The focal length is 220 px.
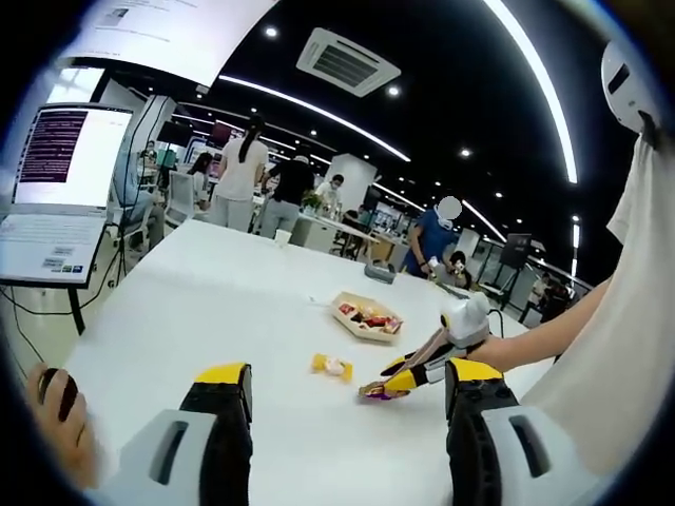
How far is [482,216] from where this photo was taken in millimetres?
5050

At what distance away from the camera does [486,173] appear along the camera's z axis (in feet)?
11.157

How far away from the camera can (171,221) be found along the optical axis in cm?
165.9

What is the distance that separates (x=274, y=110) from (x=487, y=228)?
241.40 inches

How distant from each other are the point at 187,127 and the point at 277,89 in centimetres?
160.9

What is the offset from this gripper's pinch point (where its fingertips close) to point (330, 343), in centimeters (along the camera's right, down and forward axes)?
(-2.6, 12.4, 32.0)

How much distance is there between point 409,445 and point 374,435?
2.27 inches

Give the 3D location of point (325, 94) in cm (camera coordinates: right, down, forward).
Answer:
(-31.3, -271.4, 291.9)

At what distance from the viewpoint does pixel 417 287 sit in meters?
1.278

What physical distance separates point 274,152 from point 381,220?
11.661 feet

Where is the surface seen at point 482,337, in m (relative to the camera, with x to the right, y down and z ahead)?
(0.209, 0.118, 0.276)

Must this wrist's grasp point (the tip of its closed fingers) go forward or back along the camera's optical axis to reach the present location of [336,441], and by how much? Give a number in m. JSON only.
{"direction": "forward", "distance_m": 0.093}

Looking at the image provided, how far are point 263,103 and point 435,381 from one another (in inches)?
217.92

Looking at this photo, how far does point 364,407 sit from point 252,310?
0.988 feet

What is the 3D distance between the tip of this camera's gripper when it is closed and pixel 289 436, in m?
0.193

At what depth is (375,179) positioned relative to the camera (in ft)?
18.166

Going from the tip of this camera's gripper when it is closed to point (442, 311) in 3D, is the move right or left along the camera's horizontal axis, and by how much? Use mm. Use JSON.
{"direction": "right", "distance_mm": 157}

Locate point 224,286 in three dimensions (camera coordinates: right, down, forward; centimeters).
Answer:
(-29.1, 6.4, 48.3)

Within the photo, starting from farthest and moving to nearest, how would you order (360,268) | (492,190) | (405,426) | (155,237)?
(492,190), (155,237), (360,268), (405,426)

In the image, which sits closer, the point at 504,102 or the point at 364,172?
the point at 504,102

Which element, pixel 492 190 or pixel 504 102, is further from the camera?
pixel 492 190

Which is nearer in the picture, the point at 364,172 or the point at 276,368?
the point at 276,368

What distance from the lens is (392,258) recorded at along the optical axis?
4996 millimetres

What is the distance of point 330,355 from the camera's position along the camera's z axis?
396 mm

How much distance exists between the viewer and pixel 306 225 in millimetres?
3081

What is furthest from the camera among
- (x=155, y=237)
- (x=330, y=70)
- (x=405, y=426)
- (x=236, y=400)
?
(x=330, y=70)

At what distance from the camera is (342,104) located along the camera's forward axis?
10.355 feet
